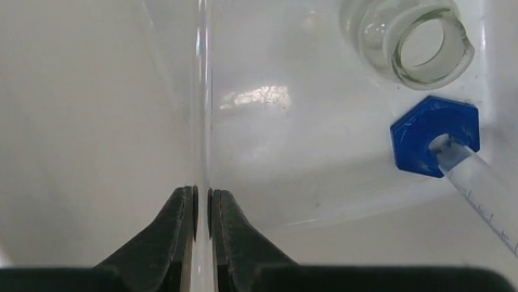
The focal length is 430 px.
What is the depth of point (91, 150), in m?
0.160
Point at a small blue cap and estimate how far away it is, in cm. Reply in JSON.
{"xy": [437, 116], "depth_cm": 26.0}
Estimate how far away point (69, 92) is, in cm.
15.4
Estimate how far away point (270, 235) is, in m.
0.320
